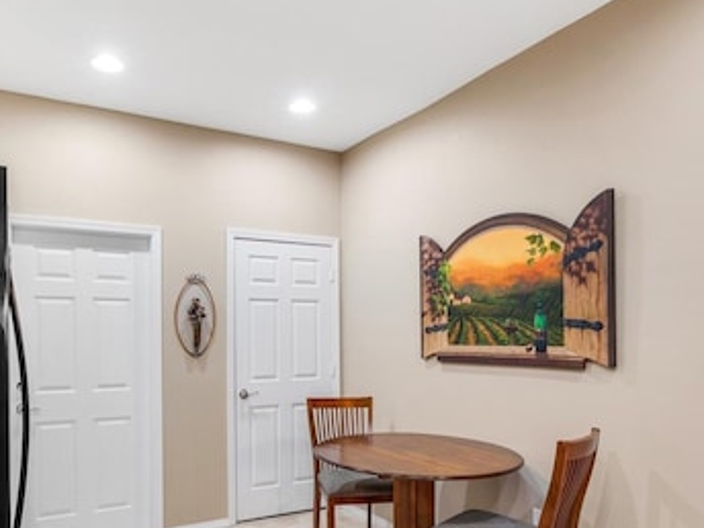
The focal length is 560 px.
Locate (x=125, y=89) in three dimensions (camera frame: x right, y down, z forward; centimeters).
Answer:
(-133, -100, 323)

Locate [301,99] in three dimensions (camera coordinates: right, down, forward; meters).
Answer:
(-0.33, -0.98, 3.53)

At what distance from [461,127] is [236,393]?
219 centimetres

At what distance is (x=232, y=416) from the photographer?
3672 millimetres

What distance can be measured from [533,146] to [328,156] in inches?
70.8

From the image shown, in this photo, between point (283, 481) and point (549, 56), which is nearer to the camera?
point (549, 56)

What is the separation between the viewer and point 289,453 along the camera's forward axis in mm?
3915

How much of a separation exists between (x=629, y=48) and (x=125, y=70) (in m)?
2.42

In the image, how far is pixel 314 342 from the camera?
4.14 meters

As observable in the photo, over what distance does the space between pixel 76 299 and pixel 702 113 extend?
323 cm

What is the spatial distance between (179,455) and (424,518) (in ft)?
5.44

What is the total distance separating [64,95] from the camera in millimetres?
3260

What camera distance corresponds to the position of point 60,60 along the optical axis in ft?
9.46

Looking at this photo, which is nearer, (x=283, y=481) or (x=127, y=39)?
(x=127, y=39)

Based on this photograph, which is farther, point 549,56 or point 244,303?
point 244,303

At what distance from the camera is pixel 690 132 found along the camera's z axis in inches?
97.0

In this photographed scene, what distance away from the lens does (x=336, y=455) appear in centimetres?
270

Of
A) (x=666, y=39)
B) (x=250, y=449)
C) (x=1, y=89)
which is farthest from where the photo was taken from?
(x=250, y=449)

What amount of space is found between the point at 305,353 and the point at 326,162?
1475 millimetres

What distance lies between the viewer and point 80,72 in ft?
9.91

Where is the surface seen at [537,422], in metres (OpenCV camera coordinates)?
(0.90, 0.80, 2.85)

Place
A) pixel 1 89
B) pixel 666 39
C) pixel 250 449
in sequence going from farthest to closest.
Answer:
pixel 250 449 > pixel 1 89 > pixel 666 39

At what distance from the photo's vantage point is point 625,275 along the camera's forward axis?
2.58m
